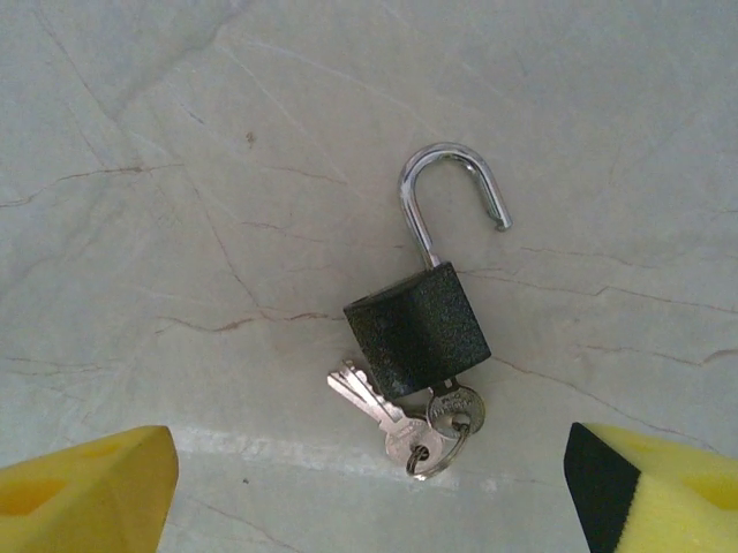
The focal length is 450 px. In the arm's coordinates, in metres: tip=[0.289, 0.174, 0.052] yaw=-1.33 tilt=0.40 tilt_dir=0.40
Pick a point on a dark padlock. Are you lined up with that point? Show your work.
Dark padlock: at (416, 328)
Spot straight below the gripper: (377, 399)
Offset right in the picture ≈ 0.010 m
Offset up in the picture ≈ 0.020 m
Picture right, in the arm's axes = (cos(yaw), sin(yaw)) = (cos(-1.33), sin(-1.33)) = (0.238, -0.971)
Picture up, in the arm's axes = (-sin(yaw), cos(yaw)) = (0.971, 0.238)
Move = offset right × picture right + offset up × picture up = 0.010 × (0.238, -0.971) + 0.020 × (0.971, 0.238) = (0.022, -0.005) m
Goal = tip + move = (0.289, 0.174) + (0.022, -0.005) = (0.311, 0.169) m
Length of the move = √(0.022² + (-0.005)²) = 0.023 m
Lined up (within 0.02 m)? 0.023 ≥ 0.02, so no
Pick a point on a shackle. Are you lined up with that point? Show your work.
Shackle: at (444, 150)
Spot straight below the gripper: (377, 399)
Offset right in the picture ≈ 0.019 m
Offset up in the picture ≈ 0.068 m
Picture right, in the arm's axes = (cos(yaw), sin(yaw)) = (cos(-1.33), sin(-1.33)) = (0.238, -0.971)
Picture up, in the arm's axes = (-sin(yaw), cos(yaw)) = (0.971, 0.238)
Move = offset right × picture right + offset up × picture up = 0.019 × (0.238, -0.971) + 0.068 × (0.971, 0.238) = (0.071, -0.002) m
Goal = tip + move = (0.289, 0.174) + (0.071, -0.002) = (0.360, 0.172) m
Length of the move = √(0.071² + (-0.002)²) = 0.071 m
Lined up (within 0.02 m)? 0.071 ≥ 0.02, so no
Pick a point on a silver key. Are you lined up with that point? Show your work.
Silver key: at (454, 403)
Spot straight below the gripper: (377, 399)
Offset right in the picture ≈ 0.021 m
Offset up in the picture ≈ -0.003 m
Picture right, in the arm's axes = (cos(yaw), sin(yaw)) = (cos(-1.33), sin(-1.33)) = (0.238, -0.971)
Picture up, in the arm's axes = (-sin(yaw), cos(yaw)) = (0.971, 0.238)
Move = offset right × picture right + offset up × picture up = 0.021 × (0.238, -0.971) + (-0.003) × (0.971, 0.238) = (0.002, -0.021) m
Goal = tip + move = (0.289, 0.174) + (0.002, -0.021) = (0.291, 0.153) m
Length of the move = √(0.002² + (-0.021)²) = 0.021 m
Lined up (within 0.02 m)? 0.021 ≥ 0.02, so no
